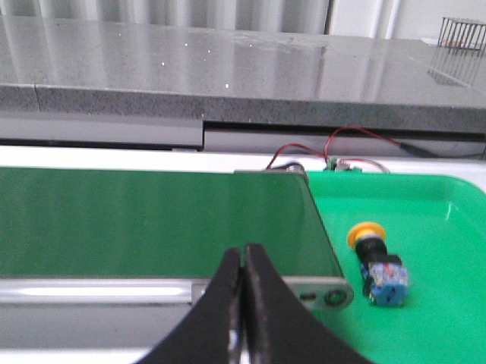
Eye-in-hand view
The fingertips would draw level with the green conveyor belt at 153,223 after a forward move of 18.0 centimeters.
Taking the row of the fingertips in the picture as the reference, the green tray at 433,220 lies above it.
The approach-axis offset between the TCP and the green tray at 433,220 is 31.0 centimeters.
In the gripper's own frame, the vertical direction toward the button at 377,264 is down.
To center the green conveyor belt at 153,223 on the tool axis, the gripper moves 7.7 centimeters left and 7.8 centimeters down.
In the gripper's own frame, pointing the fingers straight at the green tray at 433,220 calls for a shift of 22.7 centimeters right and 14.2 centimeters down.
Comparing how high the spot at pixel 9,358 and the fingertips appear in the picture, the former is lower.
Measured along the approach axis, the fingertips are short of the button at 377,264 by 19.0 centimeters.
